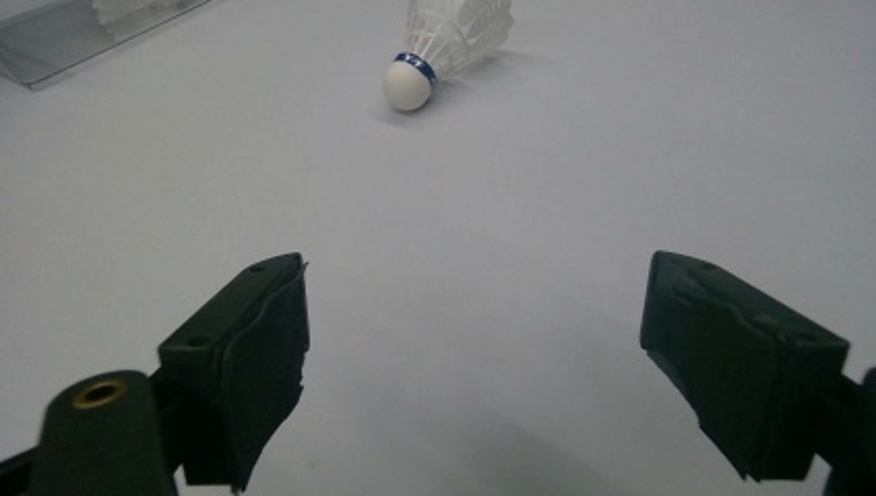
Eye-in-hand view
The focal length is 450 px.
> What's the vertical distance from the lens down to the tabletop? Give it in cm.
13.5
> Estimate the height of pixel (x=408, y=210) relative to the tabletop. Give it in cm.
0.0
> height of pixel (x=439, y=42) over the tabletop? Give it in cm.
3.0
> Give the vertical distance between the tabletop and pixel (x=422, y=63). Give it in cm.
2.5
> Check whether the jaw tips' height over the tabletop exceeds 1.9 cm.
Yes.
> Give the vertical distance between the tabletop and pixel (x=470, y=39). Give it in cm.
2.6
